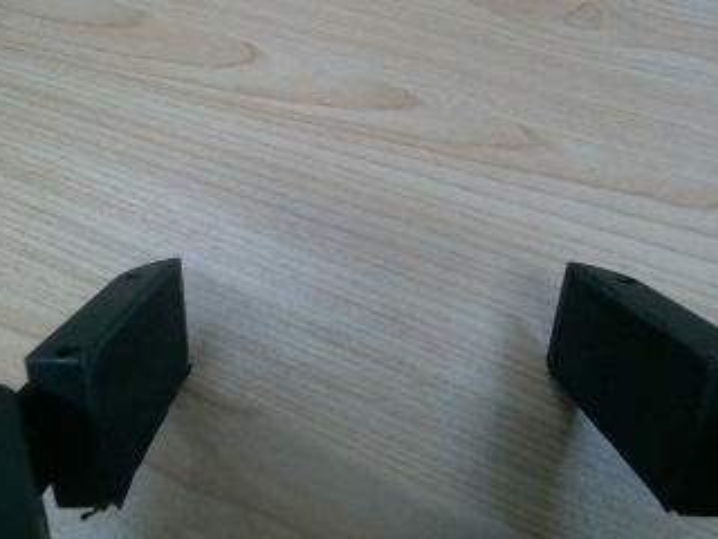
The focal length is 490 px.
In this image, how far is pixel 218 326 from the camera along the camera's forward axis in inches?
4.09

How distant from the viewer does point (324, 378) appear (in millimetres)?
100

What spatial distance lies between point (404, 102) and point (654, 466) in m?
0.105

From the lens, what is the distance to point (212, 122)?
13.1 centimetres

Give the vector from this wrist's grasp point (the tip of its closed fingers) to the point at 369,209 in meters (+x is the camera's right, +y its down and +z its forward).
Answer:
(0.003, -0.021, 0.008)

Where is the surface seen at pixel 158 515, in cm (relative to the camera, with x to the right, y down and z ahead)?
(-3.7, 4.5, 8.6)

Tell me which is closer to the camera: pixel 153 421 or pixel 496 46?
pixel 153 421

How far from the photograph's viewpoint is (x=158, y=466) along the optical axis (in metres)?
0.090

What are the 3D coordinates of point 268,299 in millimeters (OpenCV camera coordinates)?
(-20, 7, 107)

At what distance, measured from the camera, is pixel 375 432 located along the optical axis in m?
0.096

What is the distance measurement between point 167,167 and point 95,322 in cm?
7.3

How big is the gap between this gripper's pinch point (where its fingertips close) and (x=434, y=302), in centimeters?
1.7

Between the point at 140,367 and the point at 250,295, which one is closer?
the point at 140,367

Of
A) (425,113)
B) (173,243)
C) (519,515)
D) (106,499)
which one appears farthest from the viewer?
(425,113)

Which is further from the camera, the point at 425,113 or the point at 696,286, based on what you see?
the point at 425,113

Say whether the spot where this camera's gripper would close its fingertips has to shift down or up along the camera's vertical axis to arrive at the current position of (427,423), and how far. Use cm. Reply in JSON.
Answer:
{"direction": "down", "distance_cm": 2.4}

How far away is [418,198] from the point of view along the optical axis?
123 millimetres

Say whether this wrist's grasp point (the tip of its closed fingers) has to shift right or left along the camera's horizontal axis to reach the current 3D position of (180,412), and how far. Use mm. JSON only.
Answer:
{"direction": "left", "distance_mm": 35}

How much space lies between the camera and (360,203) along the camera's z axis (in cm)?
12.1

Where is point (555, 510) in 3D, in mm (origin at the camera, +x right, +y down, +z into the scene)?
(36, 44, 92)

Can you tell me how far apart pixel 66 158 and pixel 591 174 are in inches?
5.39

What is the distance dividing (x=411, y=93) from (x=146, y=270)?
9.4cm

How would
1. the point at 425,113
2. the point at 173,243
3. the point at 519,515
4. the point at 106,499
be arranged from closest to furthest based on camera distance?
the point at 106,499, the point at 519,515, the point at 173,243, the point at 425,113

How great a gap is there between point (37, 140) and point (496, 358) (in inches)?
5.08

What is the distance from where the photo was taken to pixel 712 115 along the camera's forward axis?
14.3 cm

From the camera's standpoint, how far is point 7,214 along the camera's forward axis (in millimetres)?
113
